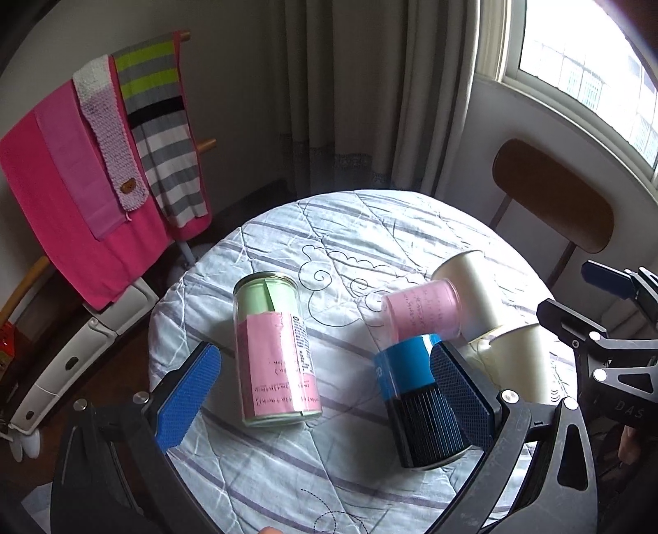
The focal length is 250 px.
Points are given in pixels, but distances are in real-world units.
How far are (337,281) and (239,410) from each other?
0.177 metres

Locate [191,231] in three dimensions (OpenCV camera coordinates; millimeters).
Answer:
(-515, -154, 884)

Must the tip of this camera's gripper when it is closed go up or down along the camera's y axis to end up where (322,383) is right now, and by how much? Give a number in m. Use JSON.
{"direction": "down", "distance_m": 0.071}

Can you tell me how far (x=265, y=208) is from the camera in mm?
1398

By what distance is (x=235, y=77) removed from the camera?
865 mm

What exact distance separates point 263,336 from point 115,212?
31.59 inches

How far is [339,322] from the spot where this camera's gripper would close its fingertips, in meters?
0.131

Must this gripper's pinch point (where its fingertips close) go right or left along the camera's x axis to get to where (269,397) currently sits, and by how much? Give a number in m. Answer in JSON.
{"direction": "left", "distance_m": 0.038}

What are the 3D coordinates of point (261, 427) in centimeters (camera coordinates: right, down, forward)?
(-5.6, 14.3, 19.4)

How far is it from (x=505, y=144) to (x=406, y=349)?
0.675 meters

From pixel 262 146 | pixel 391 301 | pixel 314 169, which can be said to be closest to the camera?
pixel 391 301

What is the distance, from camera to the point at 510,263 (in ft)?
0.987

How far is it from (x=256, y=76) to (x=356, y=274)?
3.963ft

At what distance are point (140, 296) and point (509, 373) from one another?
1170 mm

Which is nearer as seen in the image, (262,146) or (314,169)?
(314,169)

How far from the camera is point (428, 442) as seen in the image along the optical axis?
0.460ft

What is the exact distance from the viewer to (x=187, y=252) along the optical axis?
103.8 centimetres

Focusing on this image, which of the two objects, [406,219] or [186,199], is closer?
[406,219]

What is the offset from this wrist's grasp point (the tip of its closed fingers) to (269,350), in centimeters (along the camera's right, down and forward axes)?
(-4.1, 2.5, 5.3)

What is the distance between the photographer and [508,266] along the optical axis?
0.977 ft

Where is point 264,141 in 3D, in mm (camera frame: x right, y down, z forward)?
(-325, -716, 1231)

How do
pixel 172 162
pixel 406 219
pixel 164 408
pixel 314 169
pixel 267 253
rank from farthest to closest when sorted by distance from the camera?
1. pixel 314 169
2. pixel 172 162
3. pixel 406 219
4. pixel 267 253
5. pixel 164 408

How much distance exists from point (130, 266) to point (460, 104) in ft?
3.954

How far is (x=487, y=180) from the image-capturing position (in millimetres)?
656

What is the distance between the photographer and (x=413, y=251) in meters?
0.318

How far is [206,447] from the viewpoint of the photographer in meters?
0.177

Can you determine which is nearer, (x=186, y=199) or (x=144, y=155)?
(x=144, y=155)
